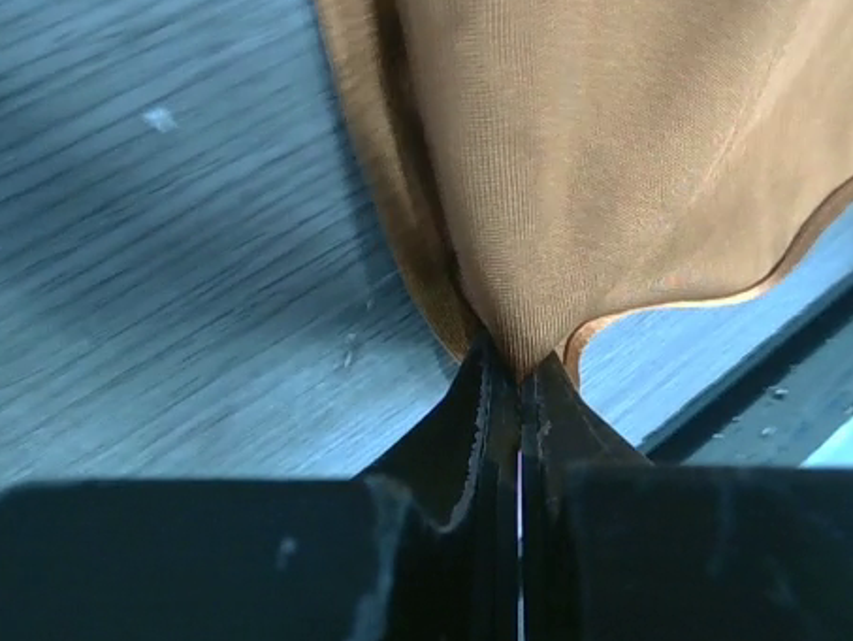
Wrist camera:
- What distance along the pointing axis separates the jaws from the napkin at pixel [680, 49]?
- 3.9 cm
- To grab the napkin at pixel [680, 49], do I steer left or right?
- Right
